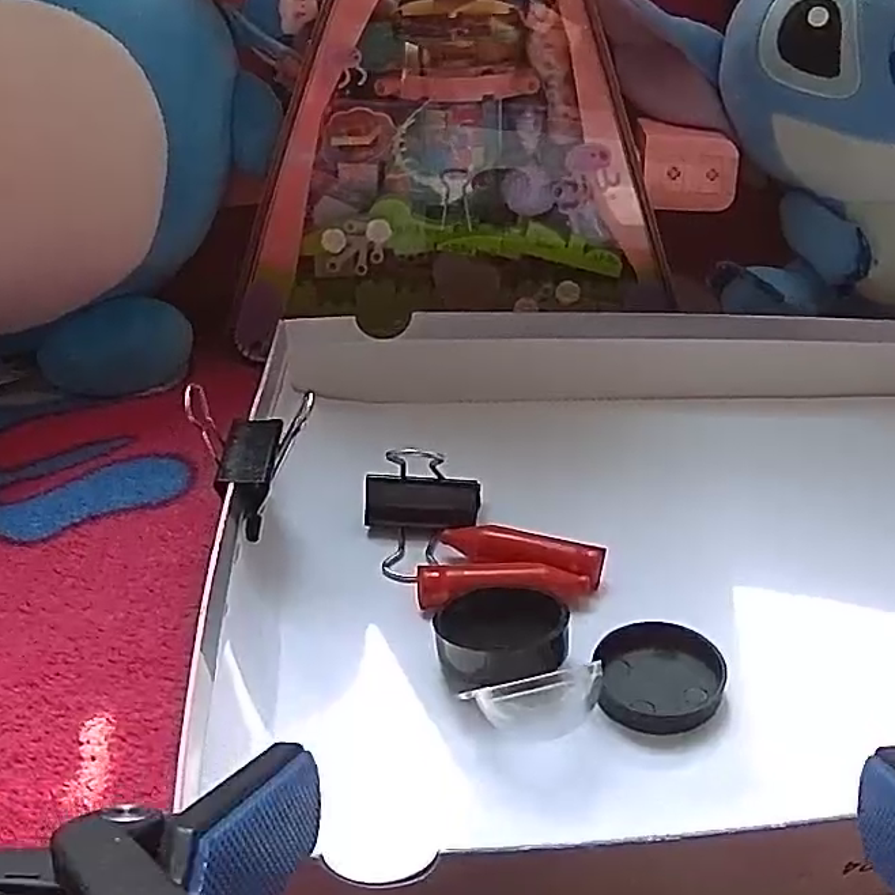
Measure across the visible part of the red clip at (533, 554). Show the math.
True size ≈ 4.5 cm
Edges: (444, 532), (601, 571)
Size in pixels = √((601 − 444)² + (571 − 532)²) = 162 px
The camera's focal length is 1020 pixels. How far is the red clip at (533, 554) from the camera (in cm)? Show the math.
Depth = focal length × true size ÷ size in pixels = 1020 × 4.5 ÷ 162 = 28.3 cm
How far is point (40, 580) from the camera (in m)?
0.263
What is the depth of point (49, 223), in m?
0.307
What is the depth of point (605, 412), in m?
0.366
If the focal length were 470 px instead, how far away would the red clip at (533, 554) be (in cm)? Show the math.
Depth = focal length × true size ÷ size in pixels = 470 × 4.5 ÷ 162 = 13.1 cm
